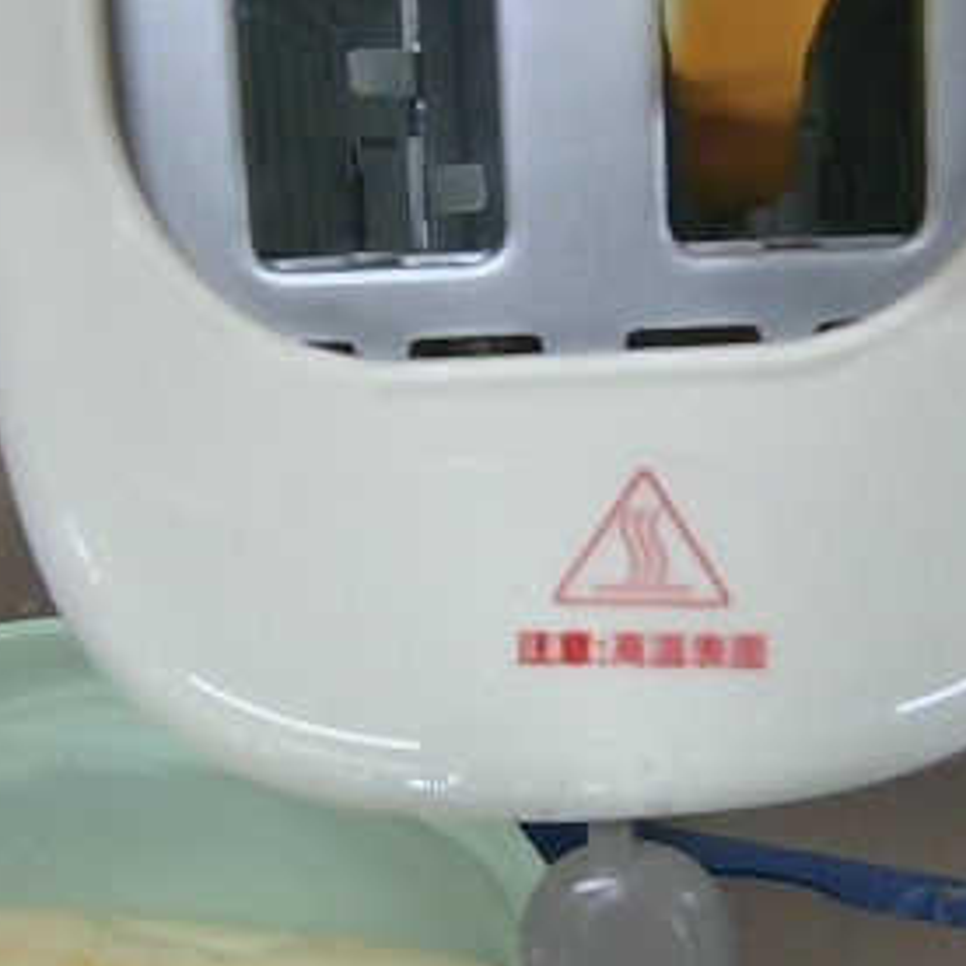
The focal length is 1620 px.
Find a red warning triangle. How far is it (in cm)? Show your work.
Location: (642, 558)
Edges: (642, 602), (645, 469)
Apparent size = √((645 - 642)² + (602 - 469)²) = 133 px
Physical size ≈ 1.3 cm
Distance from the camera = focal length × physical size / apparent size = 1620 × 1.3 / 133 = 15.8 cm
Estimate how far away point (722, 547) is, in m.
0.161
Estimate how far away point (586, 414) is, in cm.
16.0
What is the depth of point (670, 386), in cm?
16.0
